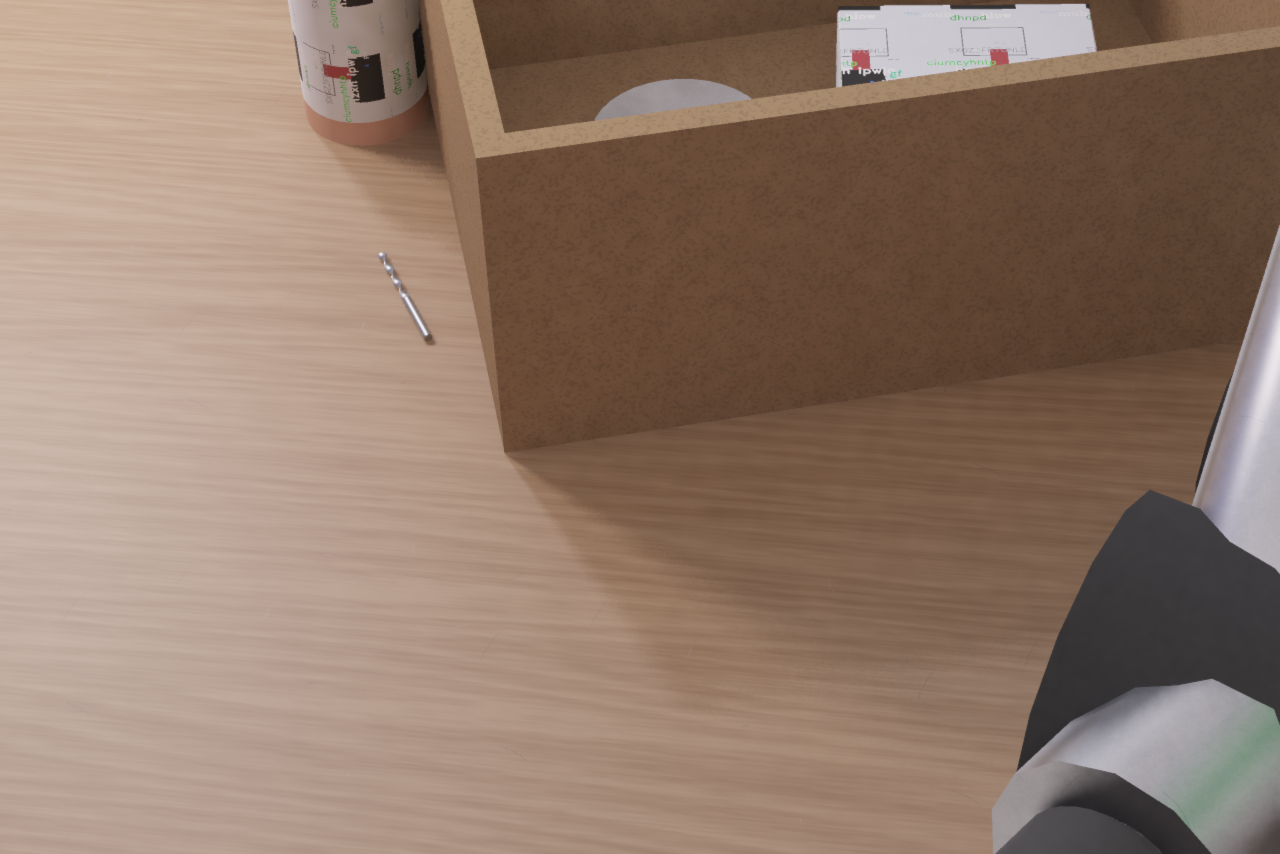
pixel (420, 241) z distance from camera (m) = 1.22
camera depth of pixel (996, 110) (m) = 1.03
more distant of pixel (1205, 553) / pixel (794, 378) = pixel (794, 378)
